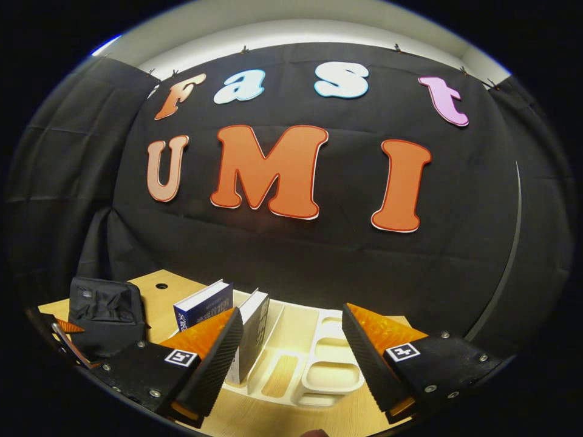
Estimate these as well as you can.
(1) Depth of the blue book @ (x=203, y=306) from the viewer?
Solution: ~26.4 centimeters.
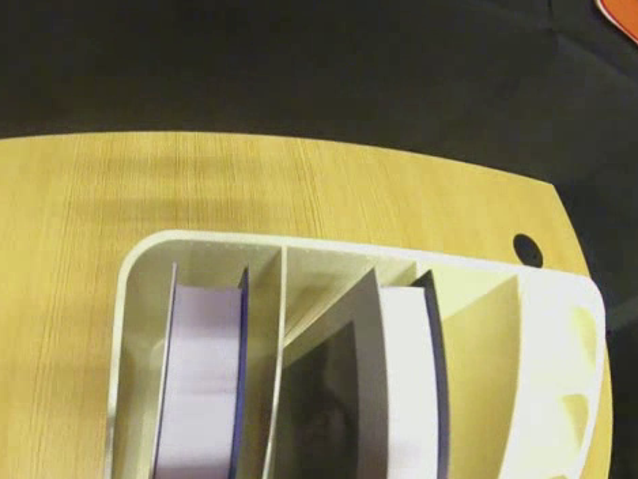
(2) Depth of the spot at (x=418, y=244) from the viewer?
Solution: ~49.6 centimeters.
